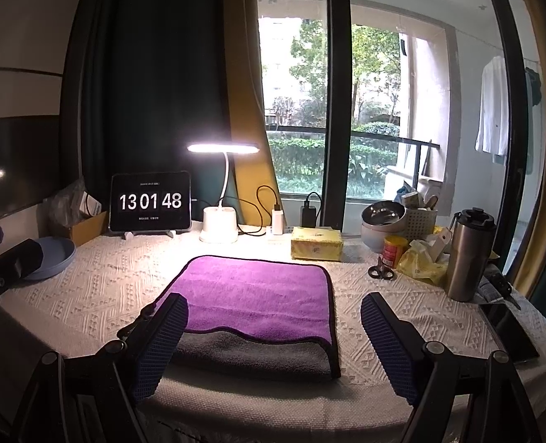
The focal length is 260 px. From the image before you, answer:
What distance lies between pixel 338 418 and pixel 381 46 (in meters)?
2.893

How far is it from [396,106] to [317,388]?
9.070 feet

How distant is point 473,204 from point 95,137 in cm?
293.0

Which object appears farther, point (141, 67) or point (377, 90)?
point (377, 90)

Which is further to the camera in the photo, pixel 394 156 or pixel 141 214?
pixel 394 156

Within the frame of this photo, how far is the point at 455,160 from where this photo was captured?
1939 millimetres

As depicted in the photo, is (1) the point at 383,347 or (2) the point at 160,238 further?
(2) the point at 160,238

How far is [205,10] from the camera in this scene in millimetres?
510

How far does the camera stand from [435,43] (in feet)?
5.591

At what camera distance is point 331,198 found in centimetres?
82.0

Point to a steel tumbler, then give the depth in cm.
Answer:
(469, 253), 35.6 cm

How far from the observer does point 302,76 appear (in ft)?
4.125

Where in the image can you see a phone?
[514, 334]

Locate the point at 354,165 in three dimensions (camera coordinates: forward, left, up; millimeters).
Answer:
(2606, -880, 600)

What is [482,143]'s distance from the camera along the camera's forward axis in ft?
4.663

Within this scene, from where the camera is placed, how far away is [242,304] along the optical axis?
407 mm

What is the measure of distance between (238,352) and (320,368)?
10.2 centimetres

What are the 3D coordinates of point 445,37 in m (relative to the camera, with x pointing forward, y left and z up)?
(1.566, -1.692, 1.819)

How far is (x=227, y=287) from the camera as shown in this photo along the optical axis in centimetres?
45.5
